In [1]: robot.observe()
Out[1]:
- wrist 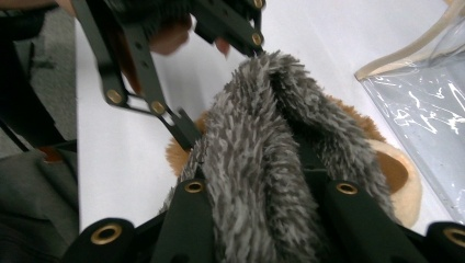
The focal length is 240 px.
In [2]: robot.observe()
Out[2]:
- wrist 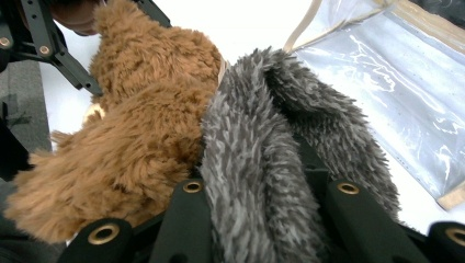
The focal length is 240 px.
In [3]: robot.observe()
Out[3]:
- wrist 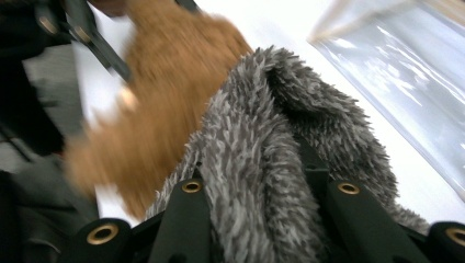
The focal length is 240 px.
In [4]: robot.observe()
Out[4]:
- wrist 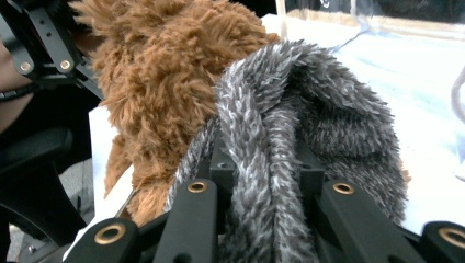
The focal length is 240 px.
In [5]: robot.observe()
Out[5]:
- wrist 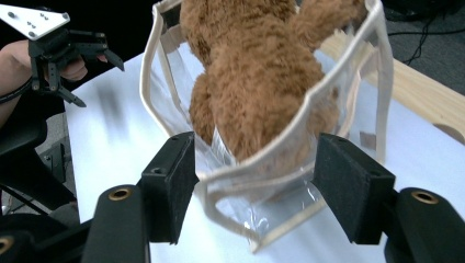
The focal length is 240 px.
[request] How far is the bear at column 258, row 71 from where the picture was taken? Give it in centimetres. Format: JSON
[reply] {"result_cm": 19.3}
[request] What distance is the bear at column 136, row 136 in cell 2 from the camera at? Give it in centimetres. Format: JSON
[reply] {"result_cm": 11.4}
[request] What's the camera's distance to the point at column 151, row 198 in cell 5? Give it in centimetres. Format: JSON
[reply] {"result_cm": 7.1}
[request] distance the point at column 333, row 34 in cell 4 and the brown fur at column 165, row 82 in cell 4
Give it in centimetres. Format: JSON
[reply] {"result_cm": 41.1}
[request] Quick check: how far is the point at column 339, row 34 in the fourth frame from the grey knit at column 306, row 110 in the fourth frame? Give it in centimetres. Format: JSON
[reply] {"result_cm": 39.6}
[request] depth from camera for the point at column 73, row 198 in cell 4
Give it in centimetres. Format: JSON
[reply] {"result_cm": 138.6}
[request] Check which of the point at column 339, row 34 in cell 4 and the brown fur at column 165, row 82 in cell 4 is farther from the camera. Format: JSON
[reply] {"result": "point at column 339, row 34 in cell 4"}
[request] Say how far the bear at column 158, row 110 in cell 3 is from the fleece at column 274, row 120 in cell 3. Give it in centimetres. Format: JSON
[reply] {"result_cm": 9.3}
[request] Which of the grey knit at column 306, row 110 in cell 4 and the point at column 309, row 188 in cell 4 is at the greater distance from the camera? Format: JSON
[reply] {"result": "grey knit at column 306, row 110 in cell 4"}
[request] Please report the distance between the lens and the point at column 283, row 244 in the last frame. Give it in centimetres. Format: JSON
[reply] {"result_cm": 28.4}
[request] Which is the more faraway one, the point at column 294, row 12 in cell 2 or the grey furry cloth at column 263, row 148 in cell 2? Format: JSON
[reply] {"result": "point at column 294, row 12 in cell 2"}
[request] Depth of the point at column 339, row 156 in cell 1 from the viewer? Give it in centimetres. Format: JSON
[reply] {"result_cm": 8.9}
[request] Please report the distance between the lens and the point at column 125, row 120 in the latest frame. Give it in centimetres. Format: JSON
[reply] {"result_cm": 46.9}
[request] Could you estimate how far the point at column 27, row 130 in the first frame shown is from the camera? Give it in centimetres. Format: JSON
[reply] {"result_cm": 40.5}
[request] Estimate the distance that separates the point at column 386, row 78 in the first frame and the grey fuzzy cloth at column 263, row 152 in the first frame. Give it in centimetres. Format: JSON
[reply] {"result_cm": 27.0}
